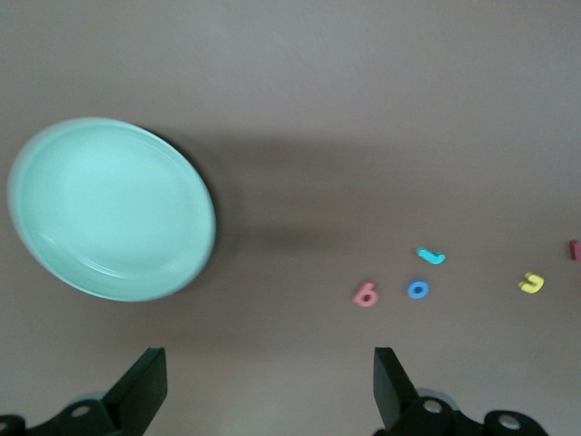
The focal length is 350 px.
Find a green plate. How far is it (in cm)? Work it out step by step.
Pixel: (112, 209)
Edges: (16, 161), (208, 258)
Span in the image = √((208 − 16)² + (258 − 161)²) = 215 px
Physical span ≈ 22.2 cm
Depth = focal length × physical span ÷ span in the image = 350 × 22.2 ÷ 215 = 36.1 cm
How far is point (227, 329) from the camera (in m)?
0.45
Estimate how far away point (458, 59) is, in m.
0.35
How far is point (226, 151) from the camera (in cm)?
37.0
